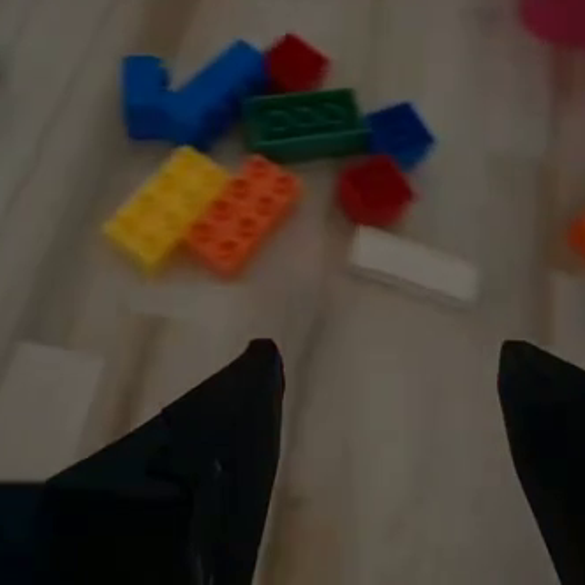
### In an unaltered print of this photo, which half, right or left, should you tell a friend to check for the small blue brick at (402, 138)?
right

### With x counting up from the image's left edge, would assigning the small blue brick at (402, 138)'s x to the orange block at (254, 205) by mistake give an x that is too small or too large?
too large

